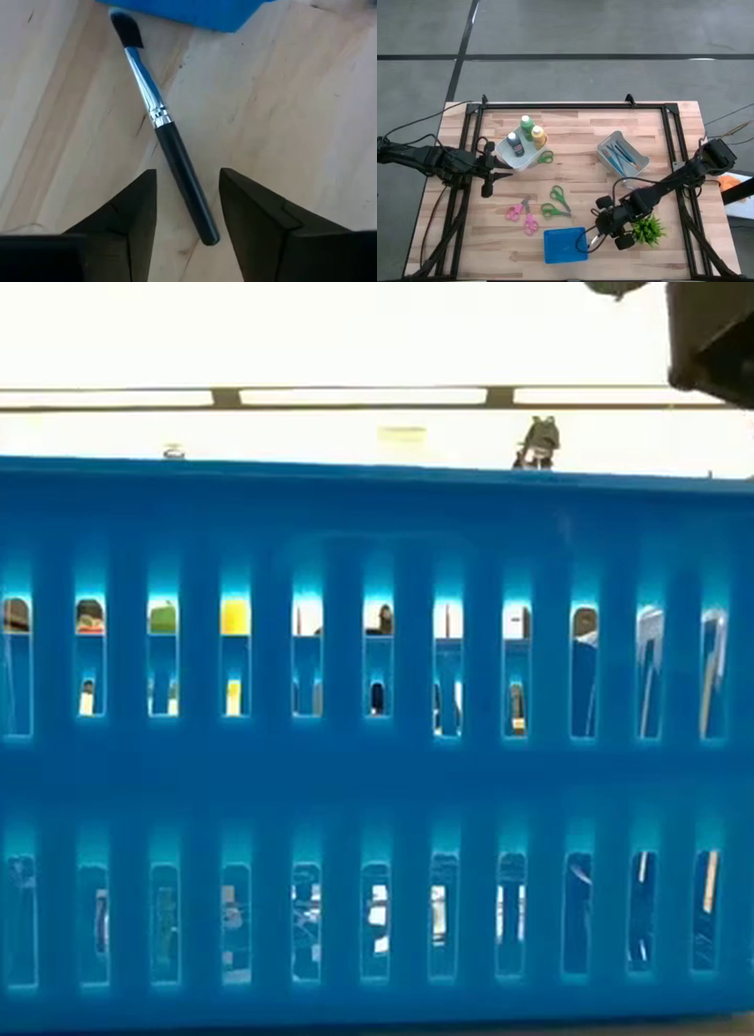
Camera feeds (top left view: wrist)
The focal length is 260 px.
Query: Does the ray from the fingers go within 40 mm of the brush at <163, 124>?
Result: yes
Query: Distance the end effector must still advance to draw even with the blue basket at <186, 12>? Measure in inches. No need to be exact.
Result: ~2 in
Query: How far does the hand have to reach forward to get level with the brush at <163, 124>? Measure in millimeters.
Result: ~36 mm
